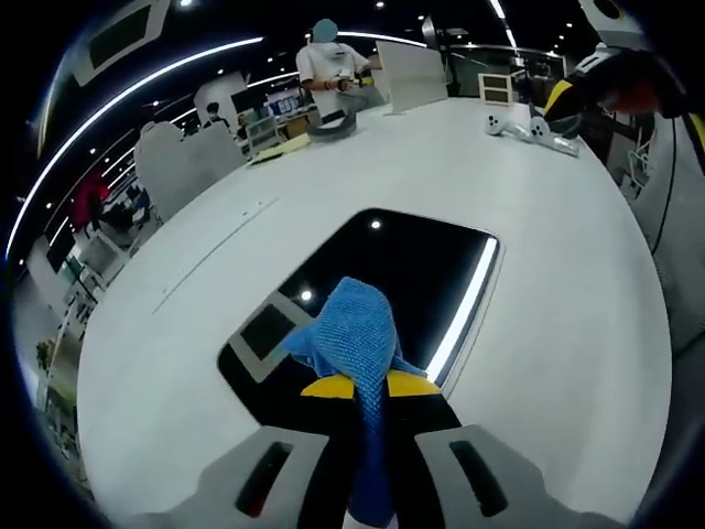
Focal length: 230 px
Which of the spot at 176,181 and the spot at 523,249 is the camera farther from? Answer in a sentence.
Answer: The spot at 176,181 is further.
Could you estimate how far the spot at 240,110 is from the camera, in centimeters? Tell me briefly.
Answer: Roughly 286.8 cm from the viewpoint.
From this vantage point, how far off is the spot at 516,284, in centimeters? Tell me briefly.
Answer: 15.4 cm, roughly.
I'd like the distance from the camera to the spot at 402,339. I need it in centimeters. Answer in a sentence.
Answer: I'd say 14.4 cm.
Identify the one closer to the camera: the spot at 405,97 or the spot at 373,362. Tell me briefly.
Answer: Looks like the spot at 373,362.
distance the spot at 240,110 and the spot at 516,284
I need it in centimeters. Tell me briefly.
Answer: Straight line: 448.2 cm.
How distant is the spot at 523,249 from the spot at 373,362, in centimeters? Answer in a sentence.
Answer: I'd say 17.0 cm.
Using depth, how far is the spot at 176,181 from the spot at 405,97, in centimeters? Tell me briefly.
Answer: Best guess: 107.7 cm.
